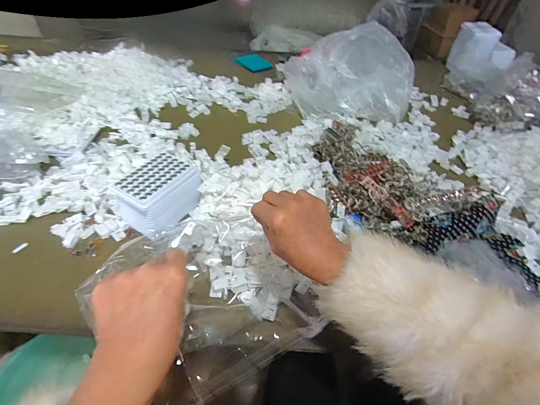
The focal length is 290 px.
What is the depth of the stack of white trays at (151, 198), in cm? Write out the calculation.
Endpoints: (123, 219), (197, 168)
Actual size ≈ 17.2 cm
Apparent size = √((197 − 123)² + (219 − 168)²) = 90 px
Depth = focal length × actual size / apparent size = 290 × 17.2 / 90 = 55.4 cm
